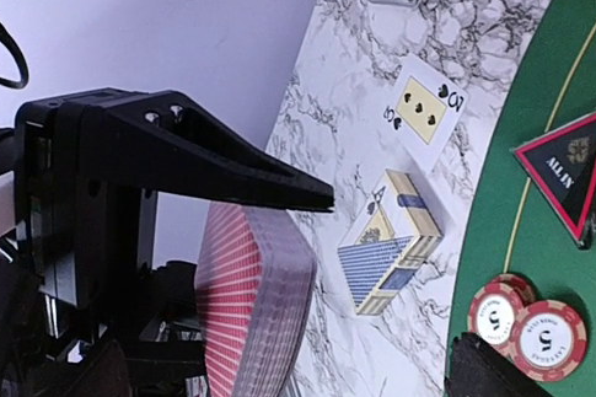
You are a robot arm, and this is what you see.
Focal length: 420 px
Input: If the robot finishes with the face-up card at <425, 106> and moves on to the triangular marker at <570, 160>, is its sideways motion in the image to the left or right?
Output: right
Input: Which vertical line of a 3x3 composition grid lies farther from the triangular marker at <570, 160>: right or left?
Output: left
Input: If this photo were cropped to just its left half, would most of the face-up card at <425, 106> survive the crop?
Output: no
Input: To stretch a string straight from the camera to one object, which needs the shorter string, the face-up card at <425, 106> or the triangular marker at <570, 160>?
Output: the triangular marker
